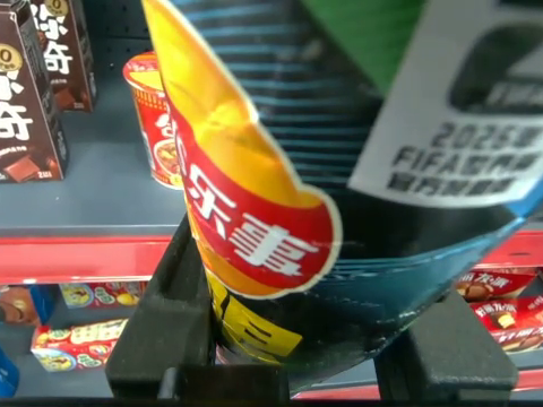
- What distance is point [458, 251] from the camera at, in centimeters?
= 5.1
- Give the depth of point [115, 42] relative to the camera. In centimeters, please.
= 47.5
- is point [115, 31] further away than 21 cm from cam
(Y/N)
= Y
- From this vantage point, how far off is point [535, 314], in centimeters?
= 68.1
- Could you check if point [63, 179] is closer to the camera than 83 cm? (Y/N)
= Y
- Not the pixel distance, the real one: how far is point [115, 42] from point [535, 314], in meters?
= 0.814
